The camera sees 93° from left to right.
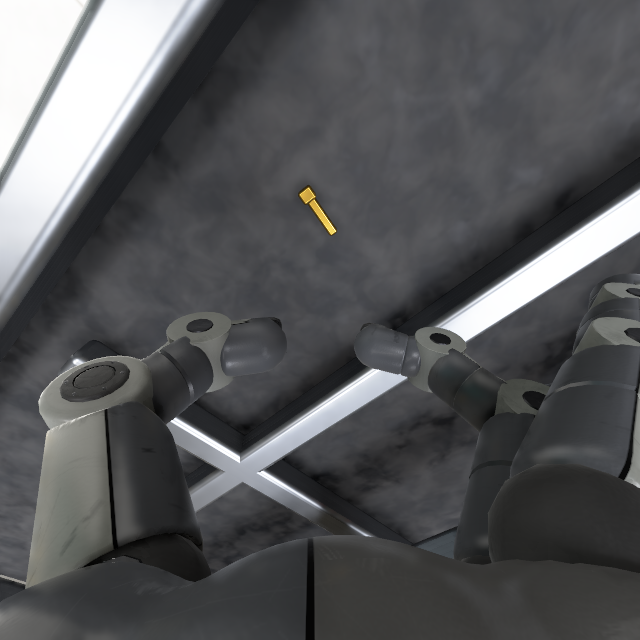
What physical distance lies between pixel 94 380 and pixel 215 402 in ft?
1.248

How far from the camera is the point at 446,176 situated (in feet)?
0.977

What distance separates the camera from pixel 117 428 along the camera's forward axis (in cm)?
7.8

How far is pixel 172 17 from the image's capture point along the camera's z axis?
0.617ft

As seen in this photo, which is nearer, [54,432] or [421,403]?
[54,432]

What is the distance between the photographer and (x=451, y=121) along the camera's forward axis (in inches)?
10.84

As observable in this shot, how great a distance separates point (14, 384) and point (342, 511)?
0.539 metres

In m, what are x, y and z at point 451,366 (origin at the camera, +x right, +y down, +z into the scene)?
(0.051, 0.018, 0.117)

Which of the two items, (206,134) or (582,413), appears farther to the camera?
(206,134)

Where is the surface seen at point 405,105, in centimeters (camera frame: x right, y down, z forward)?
(7.6, -19.1, 26.9)

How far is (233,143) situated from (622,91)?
1.142ft

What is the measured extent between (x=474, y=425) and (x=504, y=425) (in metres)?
0.020

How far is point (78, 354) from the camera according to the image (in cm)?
35.0

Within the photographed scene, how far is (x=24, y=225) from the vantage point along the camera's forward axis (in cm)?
25.0

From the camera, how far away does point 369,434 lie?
19.05 inches

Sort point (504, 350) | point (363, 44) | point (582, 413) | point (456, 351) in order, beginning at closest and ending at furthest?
point (582, 413) → point (456, 351) → point (363, 44) → point (504, 350)

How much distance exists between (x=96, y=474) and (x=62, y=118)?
26.5 centimetres

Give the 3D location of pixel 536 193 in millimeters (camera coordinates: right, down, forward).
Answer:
(219, -128, 306)

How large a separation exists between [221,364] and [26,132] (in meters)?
0.248

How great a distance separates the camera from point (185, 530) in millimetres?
65

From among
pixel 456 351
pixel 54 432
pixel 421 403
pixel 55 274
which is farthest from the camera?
pixel 421 403

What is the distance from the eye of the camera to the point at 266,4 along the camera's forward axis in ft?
0.774

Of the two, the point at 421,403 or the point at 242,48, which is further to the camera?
the point at 421,403
